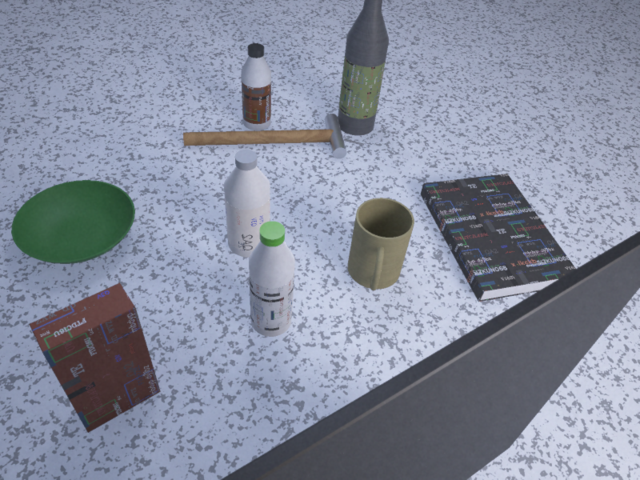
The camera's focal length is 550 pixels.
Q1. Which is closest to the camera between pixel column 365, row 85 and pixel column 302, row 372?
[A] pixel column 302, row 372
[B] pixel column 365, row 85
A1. A

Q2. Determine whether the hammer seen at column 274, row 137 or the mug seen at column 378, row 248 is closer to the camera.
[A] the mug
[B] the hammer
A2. A

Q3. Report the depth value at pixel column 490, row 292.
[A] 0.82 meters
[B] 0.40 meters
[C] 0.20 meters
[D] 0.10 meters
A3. A

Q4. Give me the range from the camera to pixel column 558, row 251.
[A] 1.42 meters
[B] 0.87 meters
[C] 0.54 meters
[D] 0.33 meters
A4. B

